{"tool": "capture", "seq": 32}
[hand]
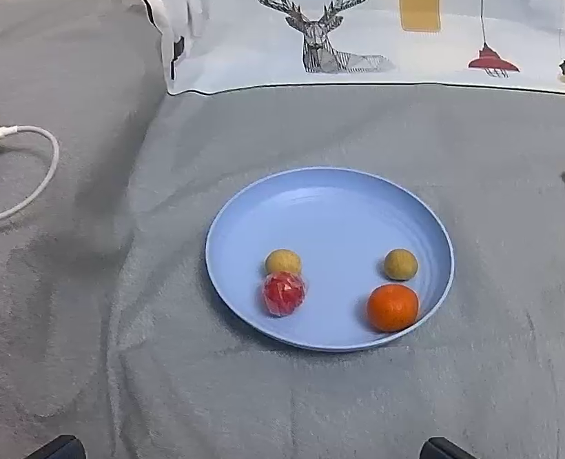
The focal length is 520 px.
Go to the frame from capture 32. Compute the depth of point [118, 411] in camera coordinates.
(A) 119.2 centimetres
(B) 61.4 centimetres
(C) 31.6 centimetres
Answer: C
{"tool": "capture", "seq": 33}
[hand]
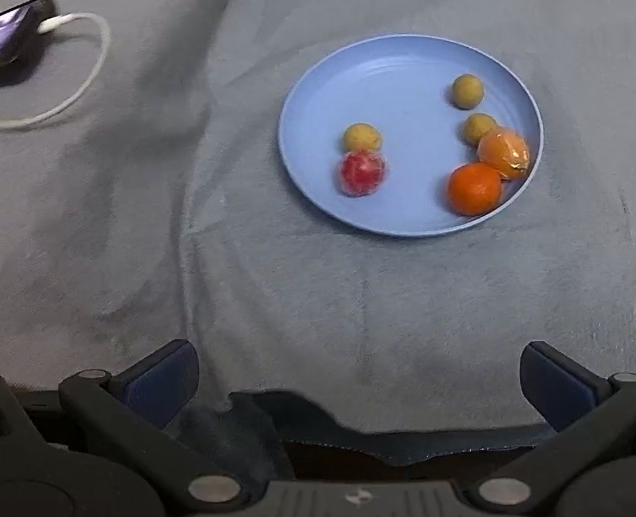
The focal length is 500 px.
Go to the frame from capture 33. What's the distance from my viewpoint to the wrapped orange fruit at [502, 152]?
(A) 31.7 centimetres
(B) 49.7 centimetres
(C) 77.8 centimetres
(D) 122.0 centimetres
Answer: A
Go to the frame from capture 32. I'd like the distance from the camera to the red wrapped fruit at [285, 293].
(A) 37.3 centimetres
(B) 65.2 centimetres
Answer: A
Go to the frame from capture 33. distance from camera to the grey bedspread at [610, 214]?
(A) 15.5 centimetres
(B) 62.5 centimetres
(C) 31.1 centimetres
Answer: C
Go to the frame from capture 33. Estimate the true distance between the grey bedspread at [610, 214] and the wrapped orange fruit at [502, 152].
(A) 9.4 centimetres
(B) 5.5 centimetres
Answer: A
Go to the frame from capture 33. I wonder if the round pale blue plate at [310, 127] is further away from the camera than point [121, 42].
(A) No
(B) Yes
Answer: B
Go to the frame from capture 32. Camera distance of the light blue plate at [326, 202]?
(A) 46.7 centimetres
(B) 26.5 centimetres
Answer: A
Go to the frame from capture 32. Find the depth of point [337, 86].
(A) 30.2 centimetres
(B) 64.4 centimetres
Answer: B
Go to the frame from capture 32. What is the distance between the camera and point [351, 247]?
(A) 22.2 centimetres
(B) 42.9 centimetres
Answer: B
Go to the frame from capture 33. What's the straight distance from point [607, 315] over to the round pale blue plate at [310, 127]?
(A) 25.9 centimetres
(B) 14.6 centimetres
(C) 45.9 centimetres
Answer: A
